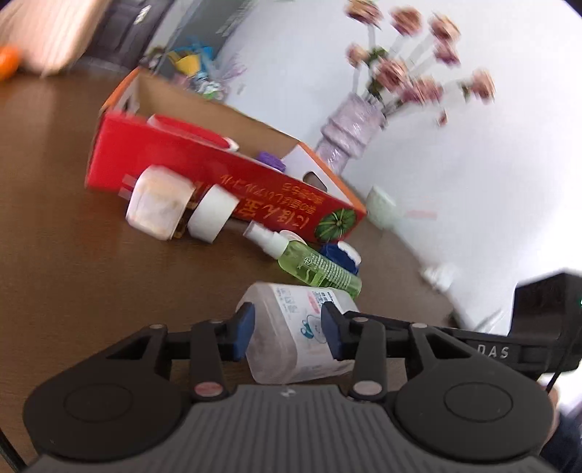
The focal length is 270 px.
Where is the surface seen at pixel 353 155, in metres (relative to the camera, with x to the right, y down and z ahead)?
(0.171, -0.235, 0.690)

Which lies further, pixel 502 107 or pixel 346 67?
pixel 346 67

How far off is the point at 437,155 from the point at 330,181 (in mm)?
494

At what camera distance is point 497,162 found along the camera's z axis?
55.4 centimetres

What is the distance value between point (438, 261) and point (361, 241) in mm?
336

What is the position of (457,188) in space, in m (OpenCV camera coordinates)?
(0.467, -0.153, 0.642)

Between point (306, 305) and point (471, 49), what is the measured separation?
40.22 inches

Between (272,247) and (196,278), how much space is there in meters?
0.08

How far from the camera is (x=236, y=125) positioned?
1.366 ft

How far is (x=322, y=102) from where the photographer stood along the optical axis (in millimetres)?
1130

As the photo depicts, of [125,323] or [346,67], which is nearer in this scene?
[125,323]

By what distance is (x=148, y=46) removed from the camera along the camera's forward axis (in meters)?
2.97

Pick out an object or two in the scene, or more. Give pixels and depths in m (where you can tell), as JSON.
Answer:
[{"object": "brown table", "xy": [73, 255], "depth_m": 0.132}, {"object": "red cardboard box", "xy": [204, 167], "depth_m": 0.215}, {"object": "clear plastic bottle", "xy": [291, 328]}]

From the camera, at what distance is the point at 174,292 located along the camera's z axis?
0.550 feet

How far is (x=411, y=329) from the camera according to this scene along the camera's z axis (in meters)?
0.10

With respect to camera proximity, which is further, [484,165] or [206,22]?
[206,22]

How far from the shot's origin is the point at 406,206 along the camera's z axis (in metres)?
0.76

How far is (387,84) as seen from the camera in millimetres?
476
